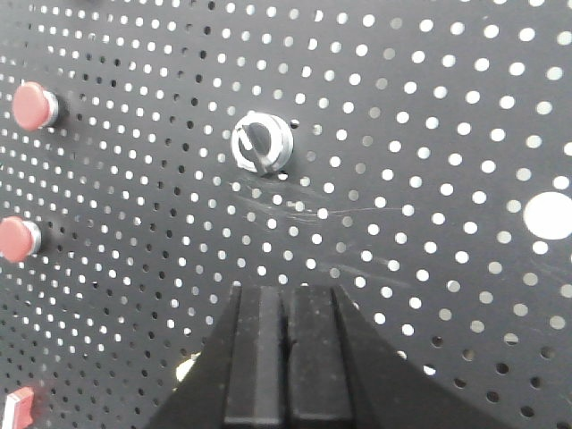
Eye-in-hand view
How far is pixel (108, 284) located from the point at pixel (261, 144) (meters)? -> around 0.19 metres
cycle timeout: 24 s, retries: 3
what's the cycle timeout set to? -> 24 s
What's the depth of the point at pixel (261, 144) in this frame (meters)? -> around 0.27 metres
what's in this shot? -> A black perforated panel with a silver knob, reddish round buttons on the left and a white round piece on the right, with dark gripper fingers at the bottom.
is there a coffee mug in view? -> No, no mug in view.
